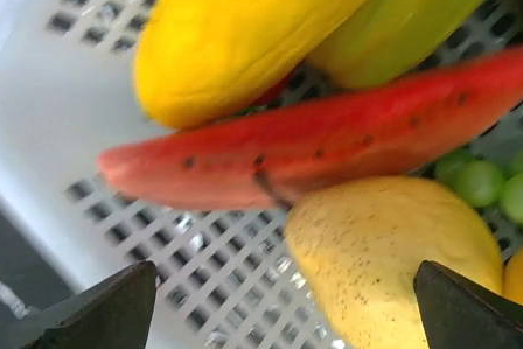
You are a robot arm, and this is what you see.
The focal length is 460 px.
Operator: Estimate the left/right move needed to align the gripper with the speckled yellow lemon. Measure in meters. Answer in a sentence.
Robot: That's 0.036 m to the right.
Operator: How far would my fingertips travel in a straight line to get to the red watermelon slice, in meters? Answer in a sentence.
Robot: The red watermelon slice is 0.048 m away.
Operator: Give the horizontal offset in the image from the fingertips to the yellow fruit. Measure in meters. Tell me briefly.
Robot: Something like 0.006 m to the left.
